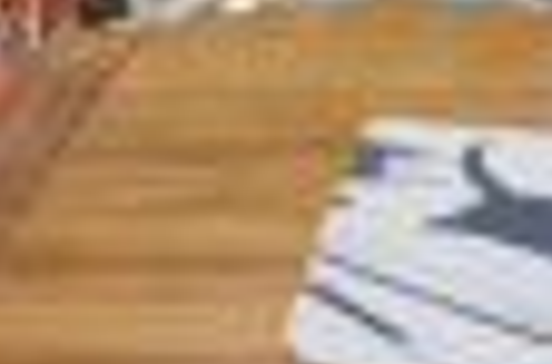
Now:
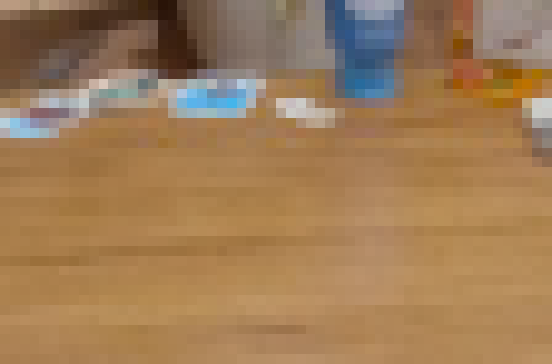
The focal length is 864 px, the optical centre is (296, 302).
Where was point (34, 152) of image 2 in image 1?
[335, 11]
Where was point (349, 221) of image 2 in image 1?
out of view
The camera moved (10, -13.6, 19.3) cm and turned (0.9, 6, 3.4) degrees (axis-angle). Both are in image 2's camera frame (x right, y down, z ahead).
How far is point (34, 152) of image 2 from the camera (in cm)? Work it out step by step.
Same point in image 1: (335, 11)
Lens distortion: too large to triangulate
Estimated depth ≈ 46.0 cm
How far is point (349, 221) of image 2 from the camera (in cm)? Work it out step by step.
Same point in image 1: out of view, so can't triangulate
Estimated depth ≈ 38.8 cm
